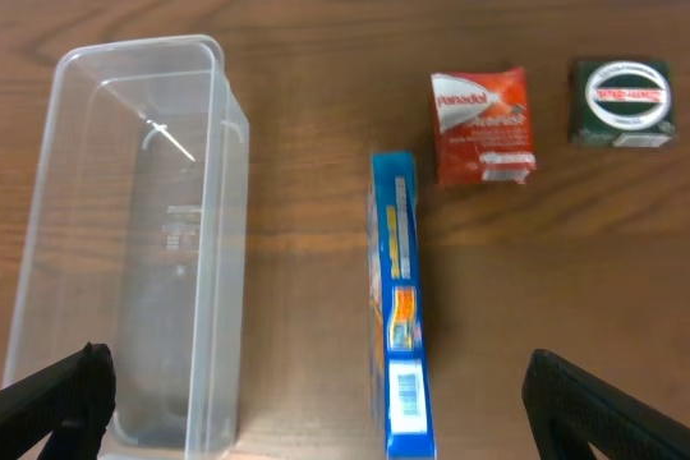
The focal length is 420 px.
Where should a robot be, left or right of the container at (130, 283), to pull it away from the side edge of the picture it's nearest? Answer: right
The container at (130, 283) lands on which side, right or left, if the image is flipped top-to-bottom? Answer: left
